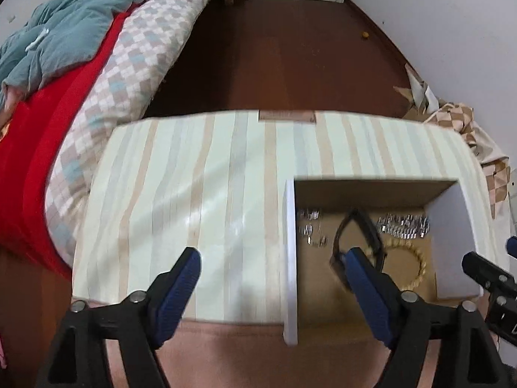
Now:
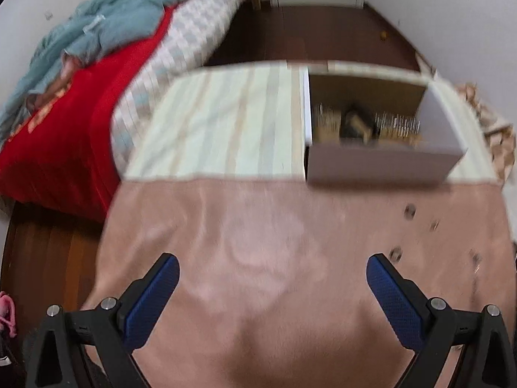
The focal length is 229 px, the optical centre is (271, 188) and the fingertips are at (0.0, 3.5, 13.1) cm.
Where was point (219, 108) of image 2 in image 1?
[165, 201]
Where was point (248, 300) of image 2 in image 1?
out of view
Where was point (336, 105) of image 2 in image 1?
[328, 207]
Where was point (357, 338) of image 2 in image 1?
out of view
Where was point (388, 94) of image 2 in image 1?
[398, 193]
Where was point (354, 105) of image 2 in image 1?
[353, 209]
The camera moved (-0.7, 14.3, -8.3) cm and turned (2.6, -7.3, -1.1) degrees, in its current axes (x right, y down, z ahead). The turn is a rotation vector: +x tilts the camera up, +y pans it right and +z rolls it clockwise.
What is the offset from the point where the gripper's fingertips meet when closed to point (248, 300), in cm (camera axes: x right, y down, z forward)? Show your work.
Match in image 1: out of view, so can't triangulate
Estimated depth ~ 19.8 cm
Right of the camera ~ -2.2 cm
Down from the camera ~ 10.7 cm
From the fingertips = (right, down, depth) - fingertips = (-2.2, 10.7, 19.8) - (0.0, 3.5, 13.1) = (-2.2, 7.2, 6.7) cm
If I closed now, would that point be between the fingertips? no
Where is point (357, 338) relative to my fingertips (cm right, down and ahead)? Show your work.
Match in image 1: out of view, so can't triangulate
Estimated depth ~ 16.9 cm
Right of the camera ~ 8.1 cm
Down from the camera ~ 14.1 cm
From the fingertips = (right, down, depth) - fingertips = (8.1, 14.1, 16.9) - (0.0, 3.5, 13.1) = (8.1, 10.6, 3.8) cm
If I closed now, would that point be between the fingertips? no
